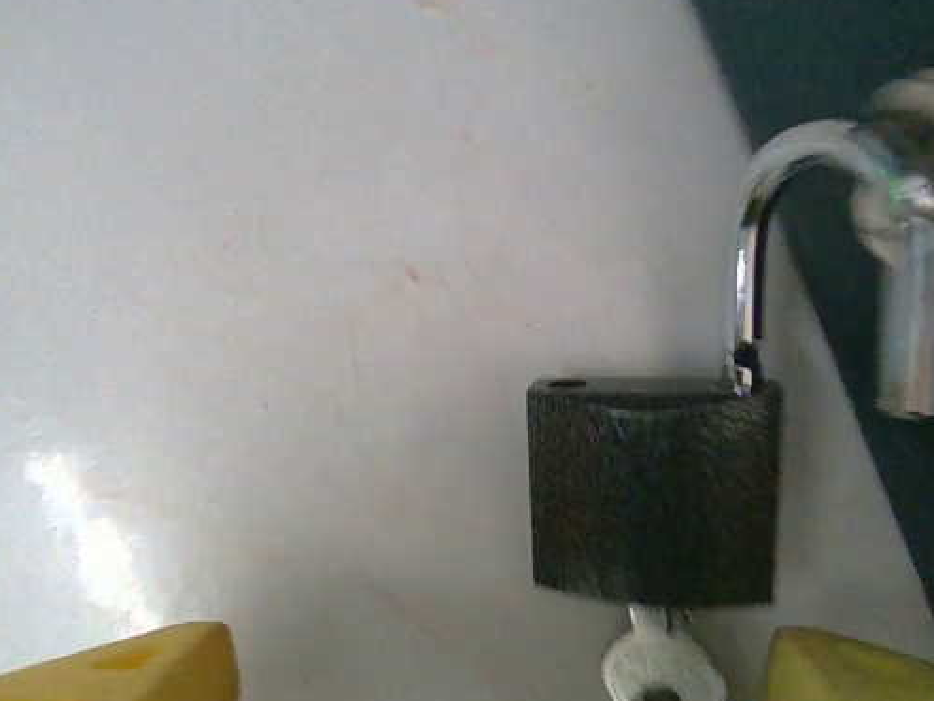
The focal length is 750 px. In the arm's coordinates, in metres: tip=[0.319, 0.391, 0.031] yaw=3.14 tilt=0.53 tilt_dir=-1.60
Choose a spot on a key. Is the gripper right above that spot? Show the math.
Key: pixel (662, 671)
Where the gripper would land: (500, 629)
Error right in the picture ≈ 0.024 m
Error up in the picture ≈ -0.006 m
Picture right, in the arm's axes = (cos(yaw), sin(yaw)) = (cos(3.14), sin(3.14)) = (-1.000, 0.002)
Picture up, in the arm's axes = (-sin(yaw), cos(yaw)) = (-0.002, -1.000)
Move = error right × picture right + error up × picture up = 0.024 × (-1.000, 0.002) + (-0.006) × (-0.002, -1.000) = (-0.024, 0.006) m
Target = tip + move = (0.319, 0.391) + (-0.024, 0.006) = (0.295, 0.397) m
Distance to move = √((-0.024)² + 0.006²) = 0.025 m
Lined up (within 0.02 m)? 0.025 ≥ 0.02, so no
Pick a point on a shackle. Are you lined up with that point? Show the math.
Shackle: pixel (751, 280)
Where the gripper would land: (500, 629)
Error right in the picture ≈ 0.032 m
Error up in the picture ≈ 0.049 m
Picture right, in the arm's axes = (cos(yaw), sin(yaw)) = (cos(3.14), sin(3.14)) = (-1.000, 0.002)
Picture up, in the arm's axes = (-sin(yaw), cos(yaw)) = (-0.002, -1.000)
Move = error right × picture right + error up × picture up = 0.032 × (-1.000, 0.002) + 0.049 × (-0.002, -1.000) = (-0.032, -0.049) m
Target = tip + move = (0.319, 0.391) + (-0.032, -0.049) = (0.287, 0.342) m
Distance to move = √((-0.032)² + (-0.049)²) = 0.059 m
Lined up (within 0.02 m)? 0.059 ≥ 0.02, so no
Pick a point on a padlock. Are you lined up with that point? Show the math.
Padlock: pixel (653, 492)
Where the gripper would land: (500, 629)
Error right in the picture ≈ 0.019 m
Error up in the picture ≈ 0.022 m
Picture right, in the arm's axes = (cos(yaw), sin(yaw)) = (cos(3.14), sin(3.14)) = (-1.000, 0.002)
Picture up, in the arm's axes = (-sin(yaw), cos(yaw)) = (-0.002, -1.000)
Move = error right × picture right + error up × picture up = 0.019 × (-1.000, 0.002) + 0.022 × (-0.002, -1.000) = (-0.019, -0.022) m
Target = tip + move = (0.319, 0.391) + (-0.019, -0.022) = (0.300, 0.369) m
Distance to move = √((-0.019)² + (-0.022)²) = 0.029 m
Lined up (within 0.02 m)? 0.029 ≥ 0.02, so no
